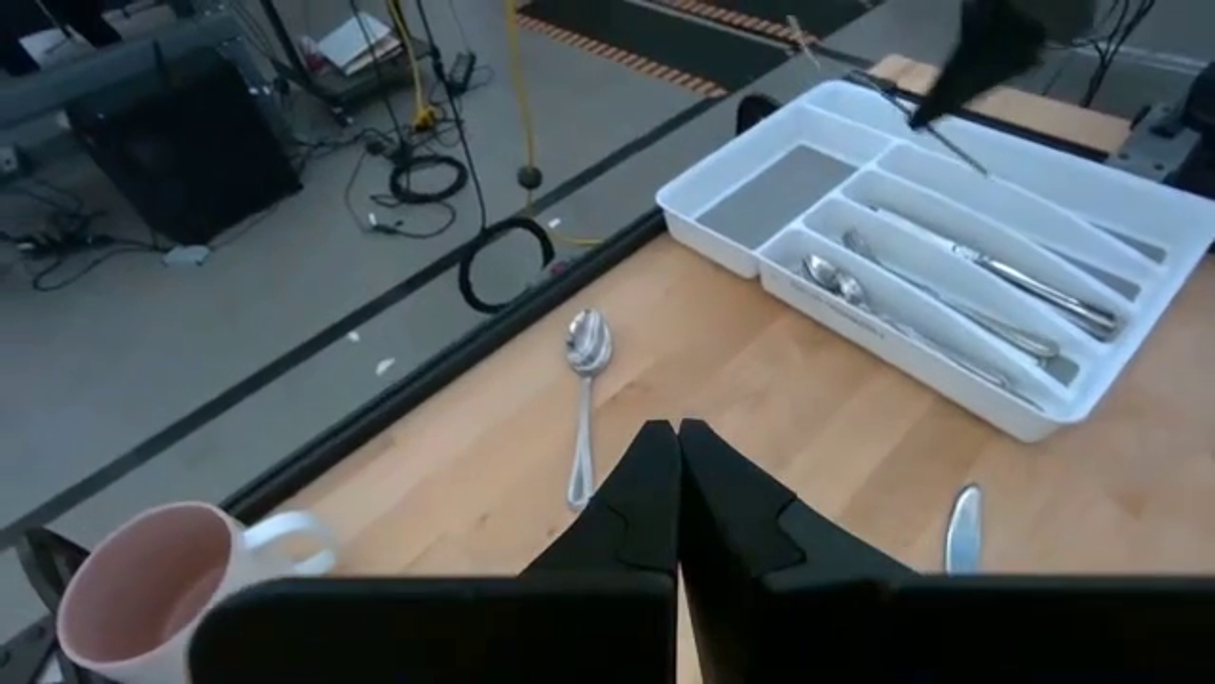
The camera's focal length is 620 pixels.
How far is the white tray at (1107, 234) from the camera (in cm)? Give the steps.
Real size: about 39.1 cm
Opposite edges: (767, 118), (1143, 337)
Apparent size = sqrt((1143 - 767)^2 + (337 - 118)^2) = 435 px
Depth = focal length * real size / apparent size = 620 * 39.1 / 435 = 55.7 cm
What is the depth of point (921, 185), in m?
0.606
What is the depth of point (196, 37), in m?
2.046
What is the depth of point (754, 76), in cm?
251.1
